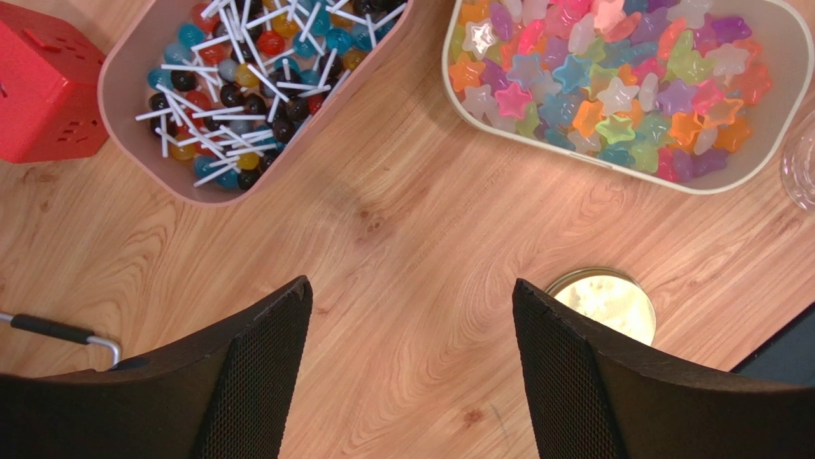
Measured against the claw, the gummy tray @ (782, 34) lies right.
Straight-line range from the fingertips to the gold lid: 181 mm.
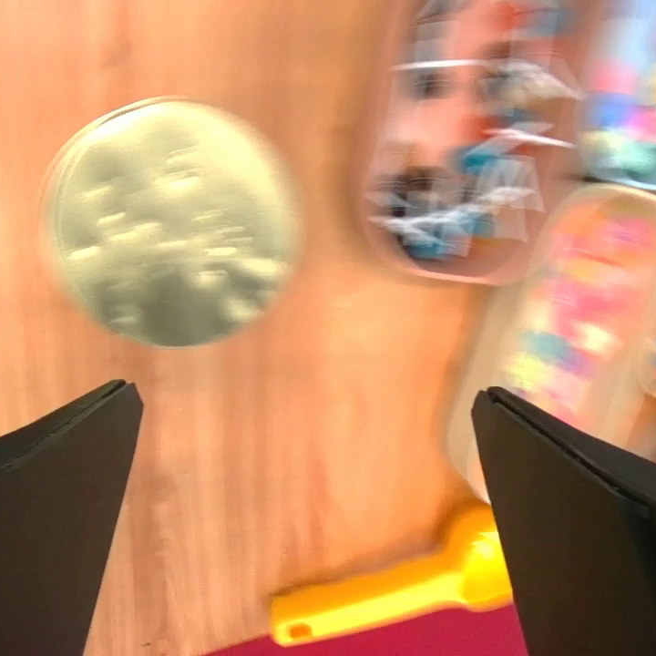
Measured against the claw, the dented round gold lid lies left.
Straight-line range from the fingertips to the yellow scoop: 255 mm.
